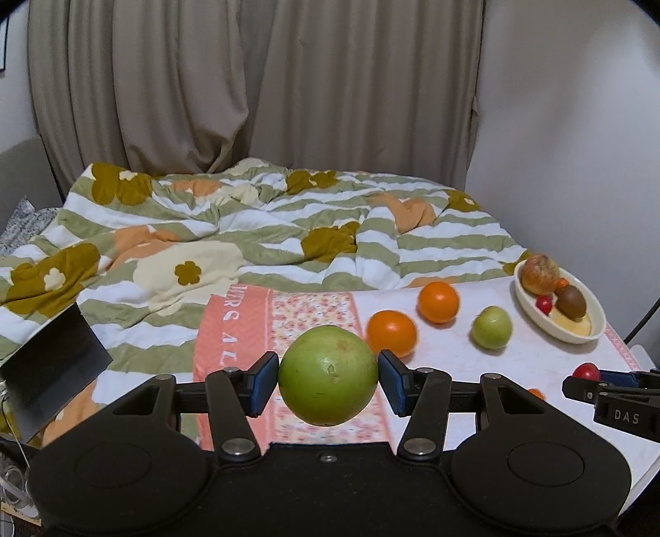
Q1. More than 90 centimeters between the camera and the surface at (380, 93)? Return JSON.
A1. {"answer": true}

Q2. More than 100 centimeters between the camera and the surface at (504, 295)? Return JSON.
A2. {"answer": false}

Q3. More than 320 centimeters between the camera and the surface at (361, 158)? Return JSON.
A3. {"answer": false}

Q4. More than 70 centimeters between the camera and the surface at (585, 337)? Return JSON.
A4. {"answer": false}

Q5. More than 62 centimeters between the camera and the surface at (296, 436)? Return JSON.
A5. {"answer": false}

